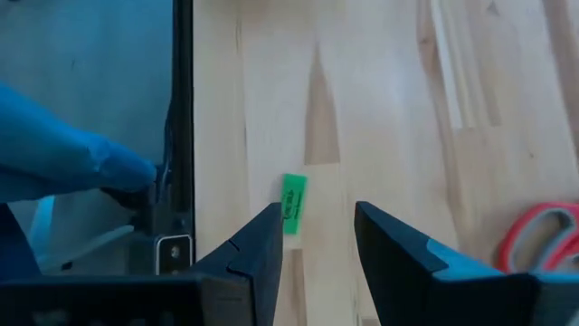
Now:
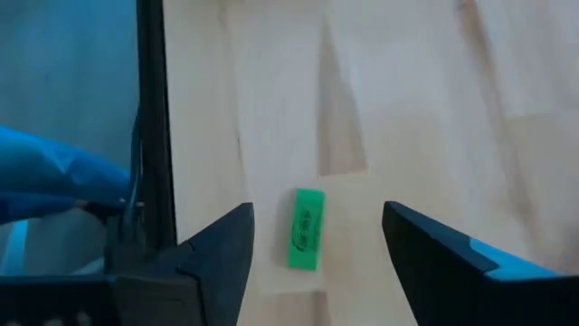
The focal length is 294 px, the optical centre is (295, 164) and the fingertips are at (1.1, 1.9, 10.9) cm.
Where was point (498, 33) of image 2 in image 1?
[450, 65]
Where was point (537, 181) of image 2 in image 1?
[466, 179]
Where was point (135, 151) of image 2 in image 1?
[166, 141]
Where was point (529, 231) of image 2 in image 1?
[454, 216]
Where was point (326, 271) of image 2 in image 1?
[304, 235]
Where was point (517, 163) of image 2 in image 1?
[453, 164]
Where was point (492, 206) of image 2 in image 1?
[429, 196]
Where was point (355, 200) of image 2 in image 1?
[329, 184]
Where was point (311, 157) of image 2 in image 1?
[299, 150]
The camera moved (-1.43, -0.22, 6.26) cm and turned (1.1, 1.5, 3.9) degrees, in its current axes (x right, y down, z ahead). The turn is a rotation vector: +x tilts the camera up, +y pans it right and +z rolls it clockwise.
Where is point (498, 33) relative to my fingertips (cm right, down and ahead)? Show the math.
In image 1: (450, 65)
Lens distortion: small
With the camera's turn undone = (450, 65) rotated by (-1.1, -1.5, -3.9) degrees = (433, 63)
Shift in x = 433 − 498 = -65 px
Pixels from centre = 433 − 295 = 138 px
Depth = (focal length × move right − pixels from centre × move ahead) / shift = (294 × (-1.43) − 138 × 6.26) / (-65) = (-420.42 − 863.88) / (-65) = -1284.3 / (-65) = 19.8 cm
Right of the camera ≈ 13.9 cm
Down from the camera ≈ -8.8 cm
Offset = (right, down, depth) − fingertips = (13.9, -8.8, 19.8) − (1.1, 1.9, 10.9) = (12.8, -10.7, 8.9) cm
Between the fingers? no
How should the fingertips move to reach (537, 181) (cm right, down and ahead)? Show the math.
In image 1: (466, 179)
Lens distortion: small
With the camera's turn undone = (466, 179) rotated by (-1.1, -1.5, -3.9) degrees = (457, 173)
Shift in x = 457 − 537 = -80 px
Pixels from centre = 457 − 295 = 162 px
Depth = (focal length × move right − pixels from centre × move ahead) / shift = (294 × (-1.43) − 162 × 6.26) / (-80) = (-420.42 − 1014.12) / (-80) = -1434.54 / (-80) = 17.9 cm
Right of the camera ≈ 15.0 cm
Down from the camera ≈ 1.1 cm
Offset = (right, down, depth) − fingertips = (15.0, 1.1, 17.9) − (1.1, 1.9, 10.9) = (13.9, -0.8, 7.0) cm
Between the fingers? no
